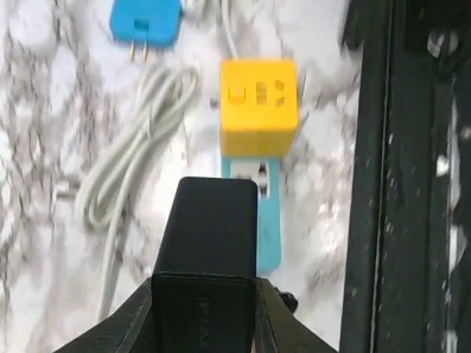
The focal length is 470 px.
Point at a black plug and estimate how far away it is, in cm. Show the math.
Position in the image: (205, 269)
Edge pixels: (152, 280), (255, 282)
Size in the image = √((255 - 152)² + (282 - 280)²) = 103 px
Real size ≈ 2.6 cm
Distance = focal length × real size / size in the image = 470 × 2.6 / 103 = 11.9 cm
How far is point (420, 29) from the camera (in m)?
0.471
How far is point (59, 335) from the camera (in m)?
0.402
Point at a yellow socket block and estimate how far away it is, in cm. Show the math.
Position in the image: (258, 88)
Edge pixels: (259, 59), (259, 156)
Size in the image = 156 - 59 = 97 px
Real size ≈ 7.9 cm
Distance = focal length × real size / size in the image = 470 × 7.9 / 97 = 38.3 cm
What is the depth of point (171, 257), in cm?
12.1
